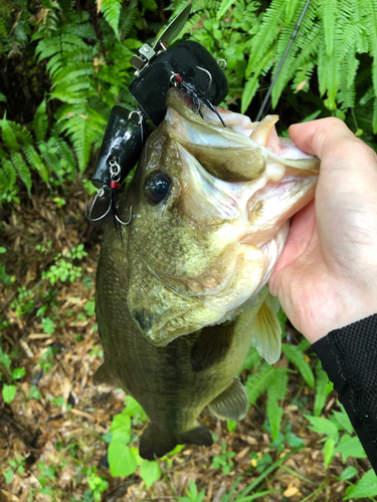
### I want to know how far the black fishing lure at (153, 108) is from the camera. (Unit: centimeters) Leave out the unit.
25.7

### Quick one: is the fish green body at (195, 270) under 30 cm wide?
yes

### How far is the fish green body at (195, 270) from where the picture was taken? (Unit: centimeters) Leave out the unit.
25.2

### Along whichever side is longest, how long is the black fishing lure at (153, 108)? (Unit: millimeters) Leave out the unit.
151

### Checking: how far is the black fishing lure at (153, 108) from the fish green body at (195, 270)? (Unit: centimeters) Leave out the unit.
10.8

